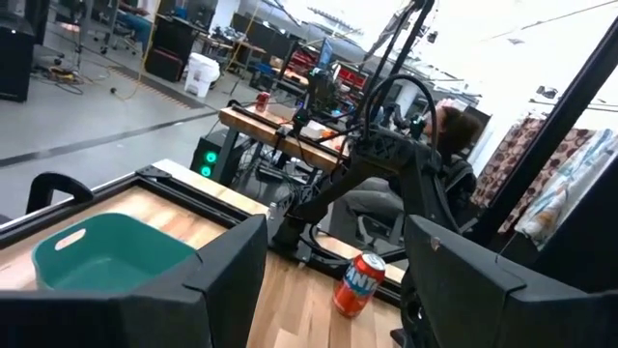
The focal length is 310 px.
(1) Compare the depth of point x=520, y=45 and point x=448, y=249. Which is farther?
A: point x=448, y=249
B: point x=520, y=45
Solution: B
(2) Is point x=555, y=72 at less than 9.4 m from the camera?
A: No
B: Yes
Solution: B
(3) What's the additional depth of point x=176, y=28 compared with point x=128, y=245?
A: 4.51 m
B: 15.91 m
C: 10.45 m
D: 6.87 m
Solution: A
(4) Quick one: depth of point x=446, y=254?
A: 0.05 m
B: 0.12 m
C: 0.08 m
Solution: C
(5) Tell me the distance from the camera to point x=554, y=30.
A: 0.54 m
B: 4.05 m
C: 2.06 m
D: 1.05 m
Solution: B
